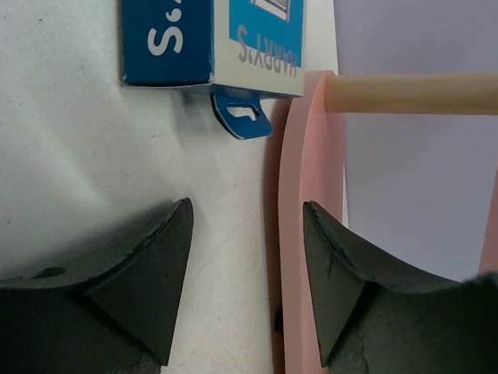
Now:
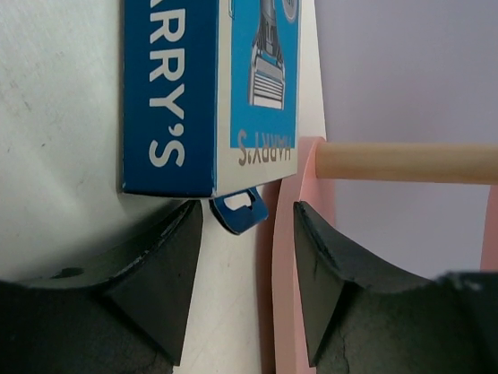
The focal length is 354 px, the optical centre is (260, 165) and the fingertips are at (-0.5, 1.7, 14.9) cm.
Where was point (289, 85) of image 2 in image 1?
out of view
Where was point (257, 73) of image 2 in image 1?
out of view
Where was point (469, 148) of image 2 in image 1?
[489, 77]
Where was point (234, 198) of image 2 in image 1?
[237, 109]
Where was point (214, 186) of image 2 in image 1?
[212, 71]
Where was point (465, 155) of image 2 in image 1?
[483, 84]
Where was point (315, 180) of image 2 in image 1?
[324, 114]
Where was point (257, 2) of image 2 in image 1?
out of view
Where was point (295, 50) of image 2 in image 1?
out of view
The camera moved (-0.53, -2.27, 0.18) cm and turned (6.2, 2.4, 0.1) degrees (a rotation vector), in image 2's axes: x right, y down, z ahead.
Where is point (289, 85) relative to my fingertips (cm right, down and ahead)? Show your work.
Match in image 1: out of view, so can't triangulate
Estimated depth ≈ 18.4 cm
Right of the camera = (x − centre x) × depth / focal length = (289 − 260) × 18.4 / 354 = 1.5 cm
Down from the camera = (y − centre y) × depth / focal length = (85 − 165) × 18.4 / 354 = -4.2 cm
Offset = (right, down, depth) − fingertips = (1.5, -4.2, 18.4) − (-0.5, 1.7, 14.9) = (2.0, -5.9, 3.5) cm
Between the fingers? no
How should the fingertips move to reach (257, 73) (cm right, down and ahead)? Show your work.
Match in image 1: out of view, so can't triangulate
Estimated depth ≈ 13.8 cm
Right of the camera = (x − centre x) × depth / focal length = (257 − 260) × 13.8 / 354 = -0.1 cm
Down from the camera = (y − centre y) × depth / focal length = (73 − 165) × 13.8 / 354 = -3.6 cm
Offset = (right, down, depth) − fingertips = (-0.1, -3.6, 13.8) − (-0.5, 1.7, 14.9) = (0.4, -5.3, -1.1) cm
Between the fingers? no
